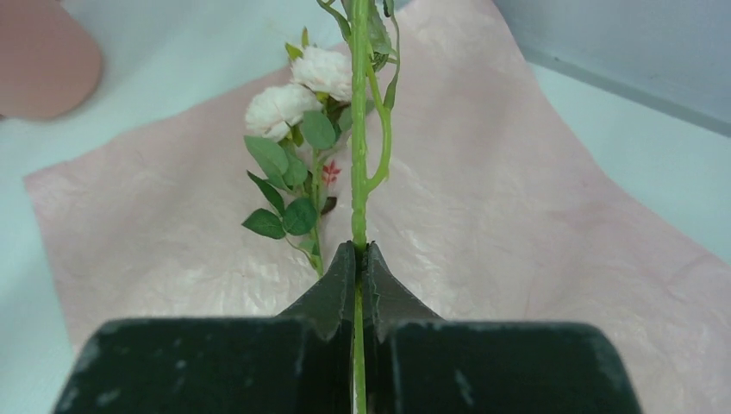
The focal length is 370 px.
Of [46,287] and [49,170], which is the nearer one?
[46,287]

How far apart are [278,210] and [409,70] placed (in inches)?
8.63

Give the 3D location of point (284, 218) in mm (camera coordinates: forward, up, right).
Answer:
(348, -10, -73)

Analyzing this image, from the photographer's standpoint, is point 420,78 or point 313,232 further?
point 420,78

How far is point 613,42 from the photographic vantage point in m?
0.407

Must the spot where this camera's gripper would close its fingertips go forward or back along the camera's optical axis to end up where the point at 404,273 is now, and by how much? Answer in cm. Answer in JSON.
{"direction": "forward", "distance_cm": 20.4}

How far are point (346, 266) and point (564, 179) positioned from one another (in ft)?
1.145

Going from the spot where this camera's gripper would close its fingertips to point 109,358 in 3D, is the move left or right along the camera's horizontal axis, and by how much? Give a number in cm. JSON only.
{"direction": "left", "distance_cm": 2.0}

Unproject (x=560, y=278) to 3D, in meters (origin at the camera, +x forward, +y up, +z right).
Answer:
(0.350, -0.066, 0.186)

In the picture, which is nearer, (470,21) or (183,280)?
(183,280)

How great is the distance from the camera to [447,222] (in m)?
0.369

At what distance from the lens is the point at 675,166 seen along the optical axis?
393 mm

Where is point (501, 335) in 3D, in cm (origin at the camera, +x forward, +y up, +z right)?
(3.3, -1.1, 1.2)

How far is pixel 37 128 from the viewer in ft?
1.297

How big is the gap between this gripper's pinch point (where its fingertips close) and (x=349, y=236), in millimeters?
216

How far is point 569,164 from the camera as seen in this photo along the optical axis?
39.1 cm

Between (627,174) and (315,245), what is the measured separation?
13.10 inches

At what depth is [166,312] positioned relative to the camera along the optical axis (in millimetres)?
339

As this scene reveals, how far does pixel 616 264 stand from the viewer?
354 mm

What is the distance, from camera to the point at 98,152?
38.7 cm

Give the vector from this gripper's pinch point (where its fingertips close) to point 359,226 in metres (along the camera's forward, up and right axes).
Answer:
(-0.009, 0.010, 0.000)

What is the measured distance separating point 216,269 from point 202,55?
25.1 cm

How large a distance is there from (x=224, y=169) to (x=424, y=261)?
223 mm

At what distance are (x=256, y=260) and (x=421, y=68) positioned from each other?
0.277m

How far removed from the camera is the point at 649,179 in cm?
38.8
